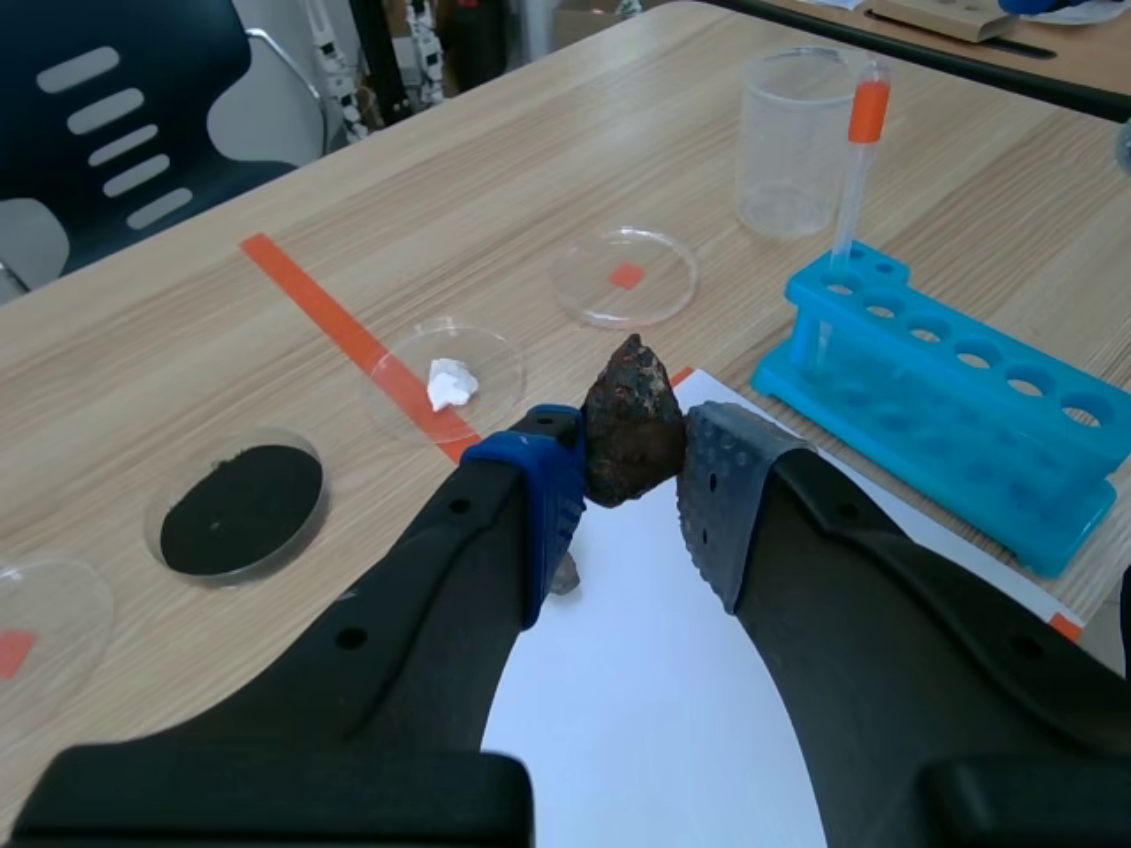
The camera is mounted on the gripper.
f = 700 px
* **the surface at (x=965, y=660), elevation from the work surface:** 20.5 cm
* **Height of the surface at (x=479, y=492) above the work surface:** 19.1 cm
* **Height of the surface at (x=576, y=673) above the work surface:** 0.0 cm
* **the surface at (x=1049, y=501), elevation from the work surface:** 3.0 cm
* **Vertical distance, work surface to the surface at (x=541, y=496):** 18.1 cm
